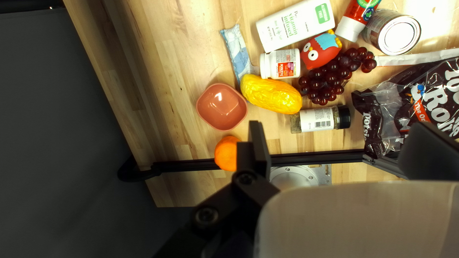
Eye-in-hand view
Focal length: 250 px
Comparing the metal can with the blue-and-white packet, the object at greater depth is the blue-and-white packet.
The estimated width of the pink bowl is ten centimetres.
